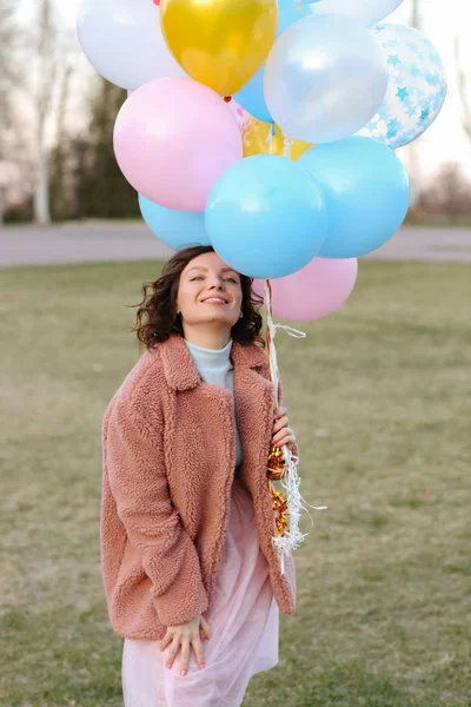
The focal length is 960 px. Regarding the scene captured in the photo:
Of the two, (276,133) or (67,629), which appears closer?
(276,133)

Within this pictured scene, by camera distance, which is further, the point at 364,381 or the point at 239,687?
the point at 364,381

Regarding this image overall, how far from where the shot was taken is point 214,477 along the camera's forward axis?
6.96ft

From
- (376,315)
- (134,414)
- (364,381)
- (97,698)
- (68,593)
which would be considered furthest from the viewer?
(376,315)

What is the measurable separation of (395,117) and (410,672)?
178 cm

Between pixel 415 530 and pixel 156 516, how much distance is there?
2459 millimetres

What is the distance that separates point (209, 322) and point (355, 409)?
14.2 ft

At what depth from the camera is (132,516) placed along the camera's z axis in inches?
81.4

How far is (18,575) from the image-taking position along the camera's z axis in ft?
12.6

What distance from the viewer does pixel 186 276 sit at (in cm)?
220

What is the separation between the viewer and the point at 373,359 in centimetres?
802

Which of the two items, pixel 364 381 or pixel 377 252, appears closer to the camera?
pixel 364 381

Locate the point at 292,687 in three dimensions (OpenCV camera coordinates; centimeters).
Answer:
(18, 107, 306)

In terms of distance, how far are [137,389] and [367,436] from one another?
12.5 ft

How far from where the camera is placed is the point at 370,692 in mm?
3023

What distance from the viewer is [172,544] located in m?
2.08

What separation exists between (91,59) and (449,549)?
2.62 m

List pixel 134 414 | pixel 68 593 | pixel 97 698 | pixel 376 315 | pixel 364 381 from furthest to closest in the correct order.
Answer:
pixel 376 315
pixel 364 381
pixel 68 593
pixel 97 698
pixel 134 414

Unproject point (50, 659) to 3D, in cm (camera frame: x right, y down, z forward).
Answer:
(-62, 102, 321)

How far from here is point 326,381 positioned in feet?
23.7

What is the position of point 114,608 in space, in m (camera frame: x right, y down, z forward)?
(-0.28, 0.59, 2.21)

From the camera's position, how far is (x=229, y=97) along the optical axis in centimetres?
224

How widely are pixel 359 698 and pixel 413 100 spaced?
180 cm
